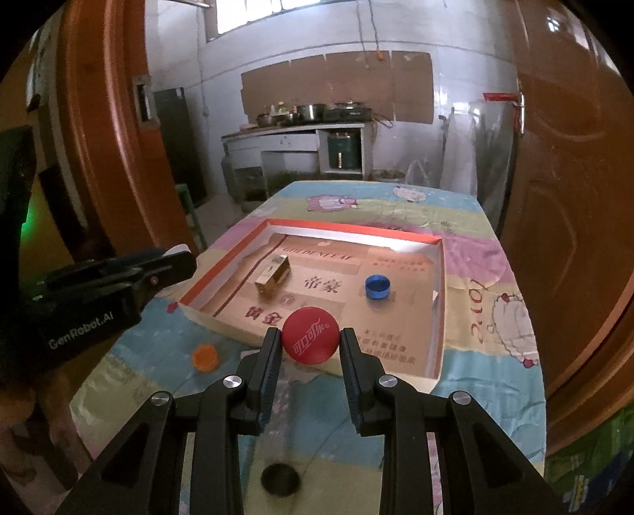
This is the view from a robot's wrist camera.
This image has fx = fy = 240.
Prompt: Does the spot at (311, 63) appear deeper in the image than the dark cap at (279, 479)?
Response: yes

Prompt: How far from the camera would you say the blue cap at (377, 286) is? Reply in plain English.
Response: I'd say 28.1 centimetres.

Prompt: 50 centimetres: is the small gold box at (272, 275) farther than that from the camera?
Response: no

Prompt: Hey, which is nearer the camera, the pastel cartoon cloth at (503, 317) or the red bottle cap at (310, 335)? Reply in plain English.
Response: Should be the red bottle cap.

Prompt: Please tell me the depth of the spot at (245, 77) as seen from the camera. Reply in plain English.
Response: It's about 181.4 centimetres away.

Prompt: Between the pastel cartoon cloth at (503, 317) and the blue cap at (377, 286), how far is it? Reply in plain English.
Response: It comes to 17.4 centimetres.

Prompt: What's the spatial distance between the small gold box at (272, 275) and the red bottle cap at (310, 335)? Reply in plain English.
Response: That's roughly 20.9 centimetres.

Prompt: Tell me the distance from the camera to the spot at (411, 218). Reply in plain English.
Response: The camera is 44.6 centimetres from the spot at (411, 218).

